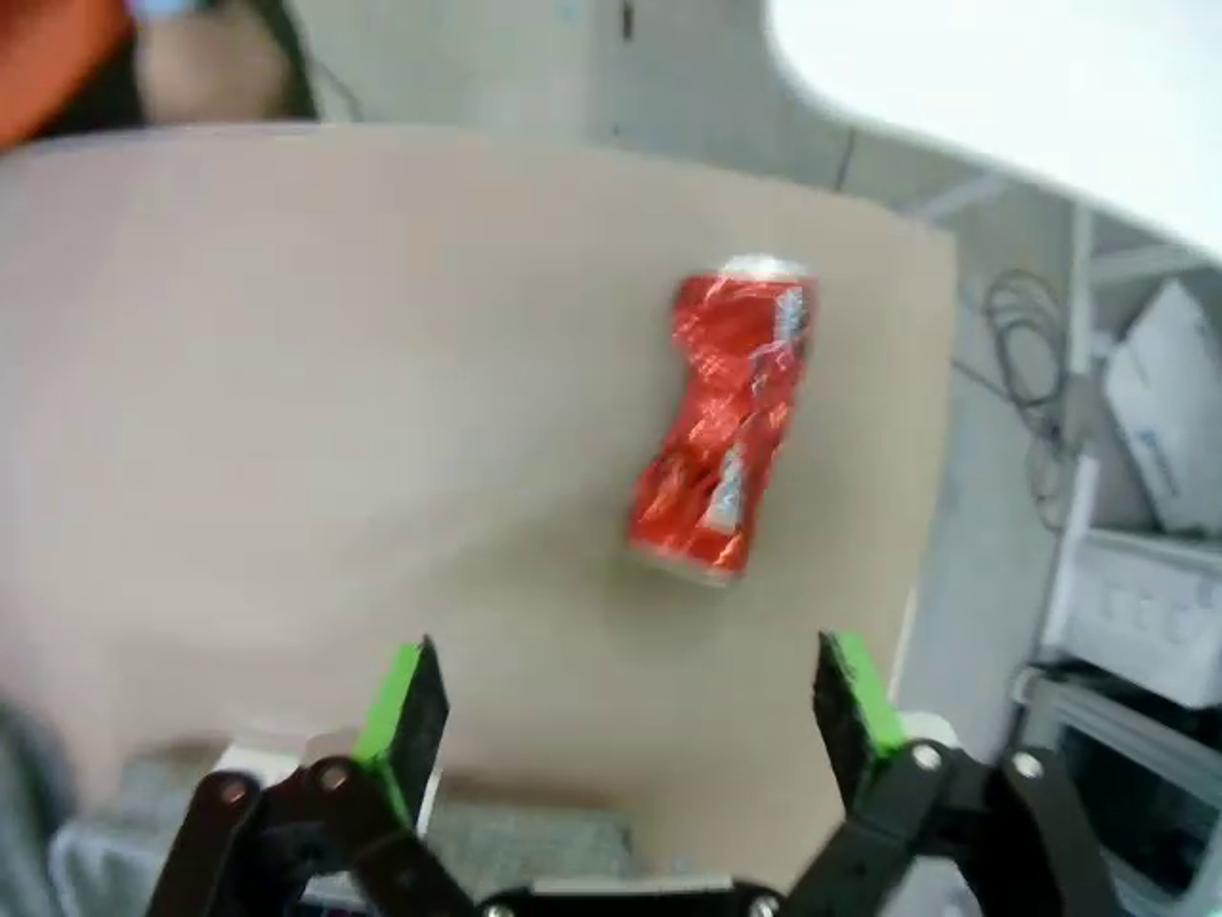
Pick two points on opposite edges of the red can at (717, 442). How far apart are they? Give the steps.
Real size ≈ 11.9 cm
Edge pixels: (691, 568), (754, 265)
Apparent size = sqrt((754 - 691)^2 + (568 - 265)^2) = 309 px
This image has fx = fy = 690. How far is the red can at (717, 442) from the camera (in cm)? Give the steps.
Distance = focal length * real size / apparent size = 690 * 11.9 / 309 = 26.6 cm
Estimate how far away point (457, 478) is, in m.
0.295
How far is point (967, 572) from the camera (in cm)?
126.0
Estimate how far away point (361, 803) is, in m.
0.087
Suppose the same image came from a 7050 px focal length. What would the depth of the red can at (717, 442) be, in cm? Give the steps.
Distance = focal length * real size / apparent size = 7050 * 11.9 / 309 = 271.5 cm
